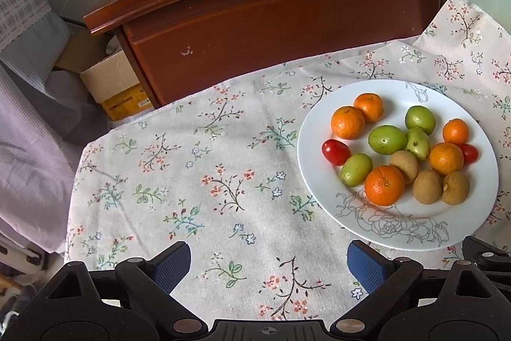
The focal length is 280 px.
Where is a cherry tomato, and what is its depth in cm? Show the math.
Pixel: (336, 151)
Edges: (324, 142), (346, 160)
Size in pixels = √((346 - 324)² + (160 - 142)²) = 28 px
Real size ≈ 2.5 cm
Depth = focal length · real size / size in pixels = 280 · 2.5 / 28 = 25.0 cm
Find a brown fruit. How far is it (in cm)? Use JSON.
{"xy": [456, 183], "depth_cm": 19.3}
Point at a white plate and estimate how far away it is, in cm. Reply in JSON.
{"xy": [406, 225], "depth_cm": 20.1}
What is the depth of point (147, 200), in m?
0.27
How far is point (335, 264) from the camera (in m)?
0.21
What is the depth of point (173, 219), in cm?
25.4
